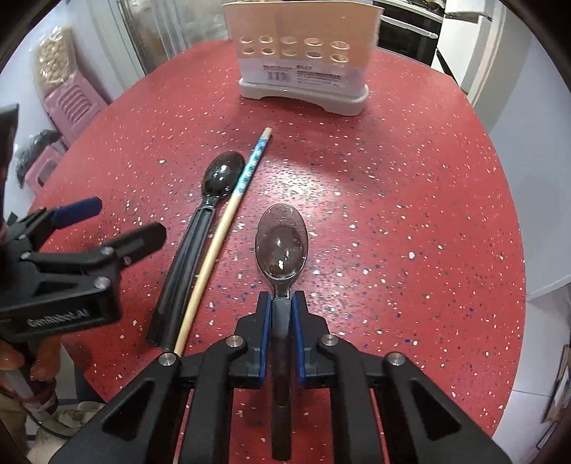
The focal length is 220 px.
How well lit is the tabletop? It is brightly and fairly evenly lit, with a soft sheen on its surface.
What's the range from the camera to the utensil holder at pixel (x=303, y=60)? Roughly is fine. roughly 157 mm
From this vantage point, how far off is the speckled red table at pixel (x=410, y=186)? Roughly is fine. roughly 158 mm
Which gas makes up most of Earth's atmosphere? Nitrogen makes up most of Earth's atmosphere.
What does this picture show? A black gripper is held over a speckled red table with two dark spoons, a thin stick and a pale plastic container on it.
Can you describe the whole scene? A rounded red table with a speckled surface fills most of the view, with two dark spoons and a thin stick lying on it and a pale plastic container with holes at the far end. Black gripper fingers reach in from the bottom, and another black device is held by a hand at the left. Pale floor and a few household items are visible around the table.
